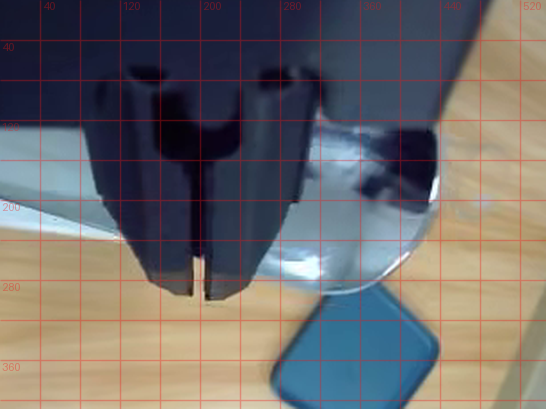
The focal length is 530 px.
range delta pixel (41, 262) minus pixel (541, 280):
-0.437 m
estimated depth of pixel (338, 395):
0.625 m
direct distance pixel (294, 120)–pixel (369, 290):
0.544 m
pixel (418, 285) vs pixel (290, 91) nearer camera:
pixel (290, 91)
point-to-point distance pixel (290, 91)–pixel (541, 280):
0.851 m
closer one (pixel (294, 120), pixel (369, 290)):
pixel (294, 120)
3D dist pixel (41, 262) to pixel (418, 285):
0.447 m
